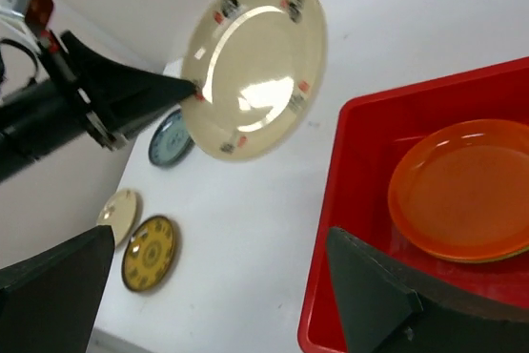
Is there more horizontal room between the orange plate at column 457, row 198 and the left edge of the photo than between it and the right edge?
Yes
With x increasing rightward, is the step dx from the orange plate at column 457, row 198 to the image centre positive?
No
